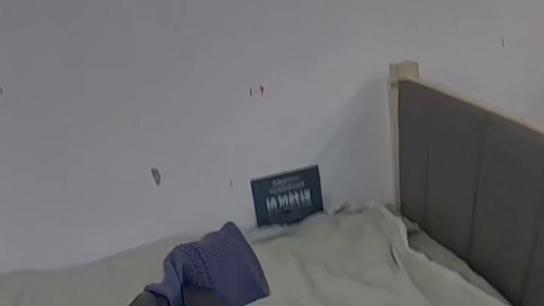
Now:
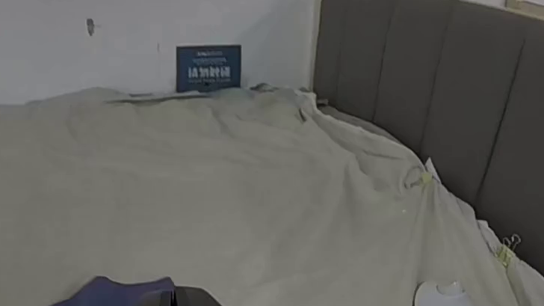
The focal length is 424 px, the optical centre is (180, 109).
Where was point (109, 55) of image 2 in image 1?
[177, 202]
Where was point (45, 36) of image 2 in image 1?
[106, 193]
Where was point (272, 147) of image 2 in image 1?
out of view
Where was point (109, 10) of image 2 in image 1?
[168, 157]
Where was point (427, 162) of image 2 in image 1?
out of view
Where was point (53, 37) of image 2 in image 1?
[115, 193]
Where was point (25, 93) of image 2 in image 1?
[97, 249]
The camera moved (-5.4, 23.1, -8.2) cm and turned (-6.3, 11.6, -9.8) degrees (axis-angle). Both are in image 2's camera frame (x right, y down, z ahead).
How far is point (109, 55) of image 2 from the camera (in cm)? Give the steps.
In image 1: (177, 202)
Lens distortion: small
Corrected for the turn = (177, 202) rotated by (6.3, -11.6, 9.8) degrees = (79, 147)
Shift in y = 147 − 55 = 92 px
Pixels from centre = 147 − 109 = 38 px
Depth = (focal length × move down − pixels from centre × move ahead) ÷ shift = (424 × 23.1 − 38 × (-8.2)) ÷ 92 = (9794.4 − (-311.6)) ÷ 92 = 10106 ÷ 92 = 109.8 cm
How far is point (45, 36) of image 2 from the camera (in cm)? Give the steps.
In image 1: (106, 193)
Lens distortion: too large to triangulate
Depth ≈ 104.1 cm
